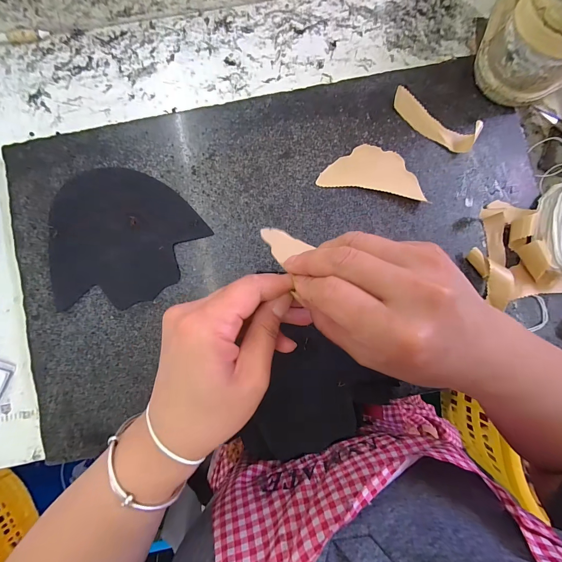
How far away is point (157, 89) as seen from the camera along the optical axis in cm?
39.2

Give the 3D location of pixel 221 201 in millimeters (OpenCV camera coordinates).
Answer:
(-72, -96, 360)

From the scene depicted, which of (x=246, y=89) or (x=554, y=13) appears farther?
(x=246, y=89)

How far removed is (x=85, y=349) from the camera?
0.34 meters

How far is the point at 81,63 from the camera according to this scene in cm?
39.2

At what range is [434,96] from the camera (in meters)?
0.38

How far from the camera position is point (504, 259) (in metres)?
0.35

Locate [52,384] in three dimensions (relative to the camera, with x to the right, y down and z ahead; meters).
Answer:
(-0.257, 0.117, 0.333)

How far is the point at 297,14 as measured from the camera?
40.7 cm

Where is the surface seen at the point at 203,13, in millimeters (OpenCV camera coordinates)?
(-106, -366, 406)

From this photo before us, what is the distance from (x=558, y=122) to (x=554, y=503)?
0.44 metres

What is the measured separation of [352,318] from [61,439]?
364 millimetres

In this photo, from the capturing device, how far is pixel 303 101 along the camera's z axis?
1.227ft

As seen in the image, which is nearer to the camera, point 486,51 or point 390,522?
point 390,522

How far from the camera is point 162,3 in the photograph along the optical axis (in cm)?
38.9

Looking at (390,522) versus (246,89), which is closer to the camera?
(390,522)

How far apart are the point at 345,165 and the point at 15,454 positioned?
516 mm

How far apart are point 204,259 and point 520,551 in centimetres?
34.6

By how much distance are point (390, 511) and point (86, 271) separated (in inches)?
14.56

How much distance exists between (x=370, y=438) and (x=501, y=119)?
417 mm

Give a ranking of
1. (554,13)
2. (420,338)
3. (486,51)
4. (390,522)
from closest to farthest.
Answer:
(420,338), (390,522), (554,13), (486,51)

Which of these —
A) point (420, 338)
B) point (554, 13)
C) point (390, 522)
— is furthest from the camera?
point (554, 13)

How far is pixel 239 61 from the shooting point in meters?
0.40
